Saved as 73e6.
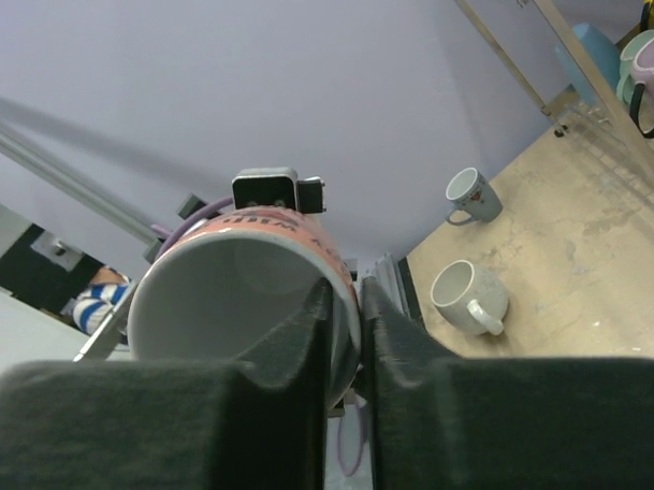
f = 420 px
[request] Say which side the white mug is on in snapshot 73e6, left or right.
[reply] right
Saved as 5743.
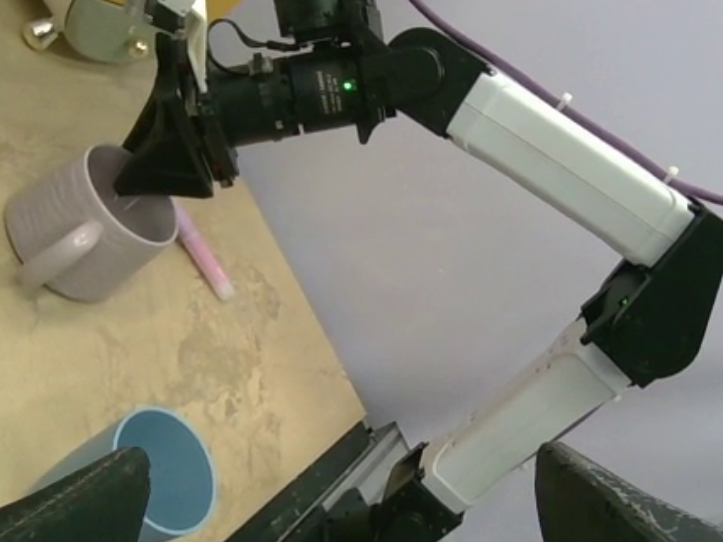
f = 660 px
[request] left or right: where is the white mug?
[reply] left
